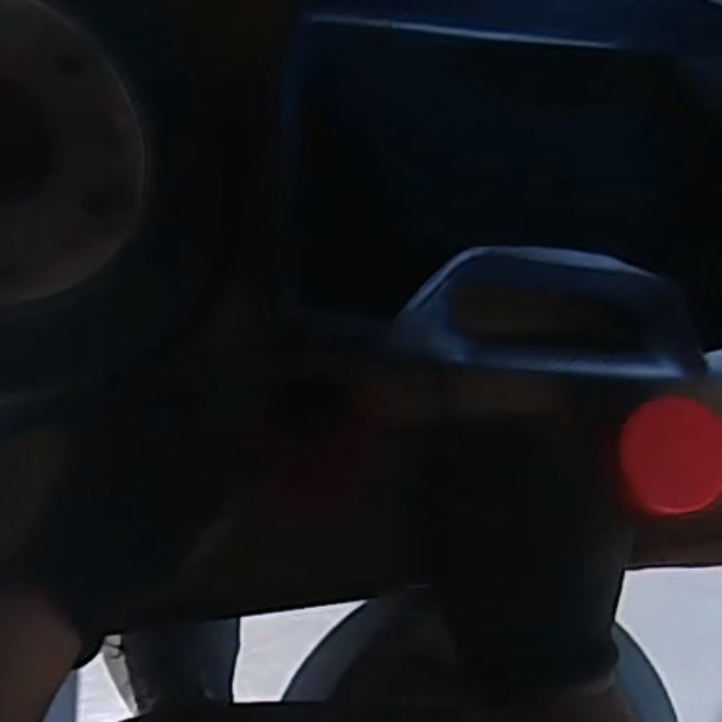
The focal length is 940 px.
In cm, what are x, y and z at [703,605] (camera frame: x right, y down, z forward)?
(51.5, 37.0, 140.4)

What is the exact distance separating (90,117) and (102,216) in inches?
1.86

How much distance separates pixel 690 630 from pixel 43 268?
4.049ft

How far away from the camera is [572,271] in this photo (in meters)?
0.47

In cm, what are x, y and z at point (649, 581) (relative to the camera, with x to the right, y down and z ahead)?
(43.3, 33.1, 139.8)

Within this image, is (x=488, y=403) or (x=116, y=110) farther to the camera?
(x=488, y=403)

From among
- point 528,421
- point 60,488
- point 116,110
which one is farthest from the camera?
point 528,421

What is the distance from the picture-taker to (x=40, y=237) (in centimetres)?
44.4

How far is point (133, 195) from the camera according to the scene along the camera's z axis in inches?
18.48

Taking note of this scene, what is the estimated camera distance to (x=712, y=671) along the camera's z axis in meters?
1.40

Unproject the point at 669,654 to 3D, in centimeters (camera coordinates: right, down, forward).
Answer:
(46.2, 44.0, 139.0)

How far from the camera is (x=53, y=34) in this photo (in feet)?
1.49

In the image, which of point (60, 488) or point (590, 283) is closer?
point (60, 488)

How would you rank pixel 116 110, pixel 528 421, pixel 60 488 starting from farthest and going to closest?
pixel 528 421, pixel 116 110, pixel 60 488

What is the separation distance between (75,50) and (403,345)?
0.21 meters

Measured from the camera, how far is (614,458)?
1.651 ft

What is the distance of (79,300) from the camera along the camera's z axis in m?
0.45

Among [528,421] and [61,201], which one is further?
[528,421]

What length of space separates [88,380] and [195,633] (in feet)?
2.71

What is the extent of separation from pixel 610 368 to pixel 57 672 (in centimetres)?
30.7

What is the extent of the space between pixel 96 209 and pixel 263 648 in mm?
968

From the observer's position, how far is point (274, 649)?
130.7 cm

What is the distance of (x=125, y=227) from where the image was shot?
46.7 centimetres
